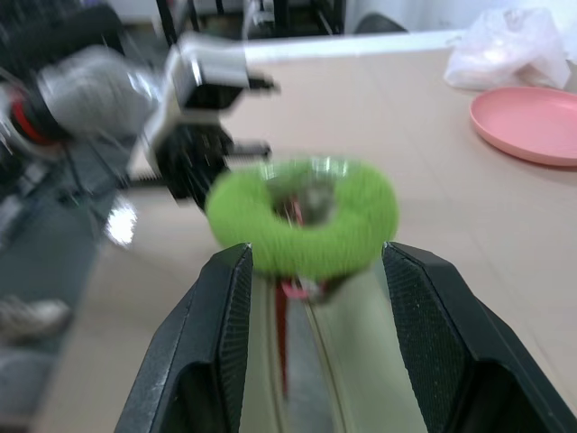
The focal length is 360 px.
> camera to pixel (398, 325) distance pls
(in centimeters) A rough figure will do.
approx. 9 cm
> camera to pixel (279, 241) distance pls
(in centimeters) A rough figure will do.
approx. 14 cm
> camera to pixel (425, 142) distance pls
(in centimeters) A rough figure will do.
approx. 48 cm
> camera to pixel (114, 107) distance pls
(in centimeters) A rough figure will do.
approx. 29 cm
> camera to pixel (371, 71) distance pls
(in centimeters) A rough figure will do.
approx. 65 cm
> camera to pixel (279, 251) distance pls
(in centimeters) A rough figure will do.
approx. 14 cm
